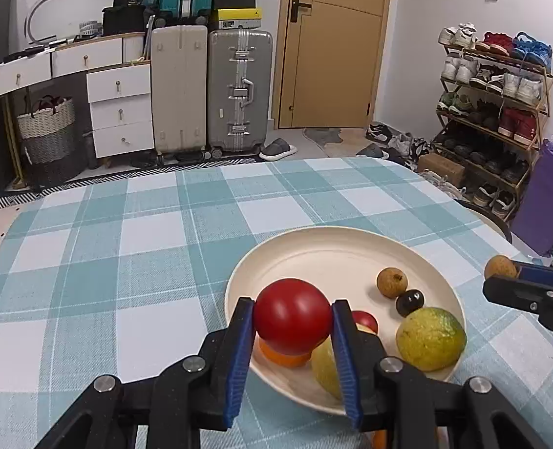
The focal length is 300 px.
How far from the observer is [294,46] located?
2.70 meters

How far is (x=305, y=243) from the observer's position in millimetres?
344

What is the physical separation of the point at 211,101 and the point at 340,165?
5.649ft

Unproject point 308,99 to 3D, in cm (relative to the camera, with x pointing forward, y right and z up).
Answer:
(308.4, 34.3, 136.8)

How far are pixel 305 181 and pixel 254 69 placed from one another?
1797 millimetres

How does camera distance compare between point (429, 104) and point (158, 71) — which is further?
point (429, 104)

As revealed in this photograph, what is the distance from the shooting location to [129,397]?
0.07 metres

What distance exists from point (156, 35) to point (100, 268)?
6.356ft

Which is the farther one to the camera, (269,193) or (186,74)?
(186,74)

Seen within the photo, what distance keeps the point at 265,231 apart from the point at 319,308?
0.28 metres

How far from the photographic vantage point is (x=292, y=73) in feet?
9.40

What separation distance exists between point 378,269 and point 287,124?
3.07 metres

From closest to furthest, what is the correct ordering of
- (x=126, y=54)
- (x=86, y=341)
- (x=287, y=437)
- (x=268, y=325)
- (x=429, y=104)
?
(x=268, y=325) < (x=287, y=437) < (x=86, y=341) < (x=126, y=54) < (x=429, y=104)

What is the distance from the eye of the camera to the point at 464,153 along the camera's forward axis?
5.853 feet

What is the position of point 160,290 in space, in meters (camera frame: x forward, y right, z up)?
(0.293, -0.122, -0.068)

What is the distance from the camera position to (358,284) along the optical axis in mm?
310

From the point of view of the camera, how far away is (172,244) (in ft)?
1.18

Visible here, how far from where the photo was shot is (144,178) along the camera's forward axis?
500mm

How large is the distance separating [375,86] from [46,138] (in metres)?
3.35

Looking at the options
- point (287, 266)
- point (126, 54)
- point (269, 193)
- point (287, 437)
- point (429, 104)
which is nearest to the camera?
point (287, 437)

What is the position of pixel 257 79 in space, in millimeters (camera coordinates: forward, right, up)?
(2017, -147, 1061)

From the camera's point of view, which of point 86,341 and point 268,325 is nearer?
point 268,325

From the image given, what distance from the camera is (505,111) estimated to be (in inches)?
53.51
